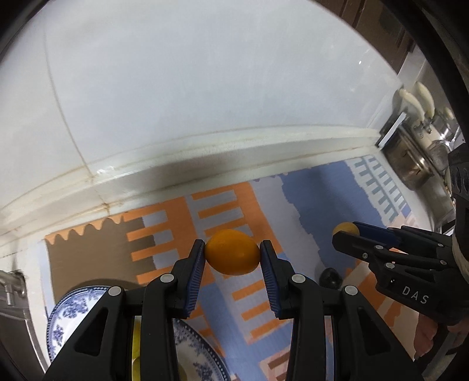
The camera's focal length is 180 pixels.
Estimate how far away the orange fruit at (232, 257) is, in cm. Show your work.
Actual size ≈ 3.0 cm
Edge pixels: (232, 229), (232, 275)
Apparent size = 275 - 229 = 46 px
Distance from the camera = focal length * actual size / apparent size = 180 * 3.0 / 46 = 11.7 cm
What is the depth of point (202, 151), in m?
0.21
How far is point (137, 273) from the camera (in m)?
0.16
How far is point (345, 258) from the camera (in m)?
0.21
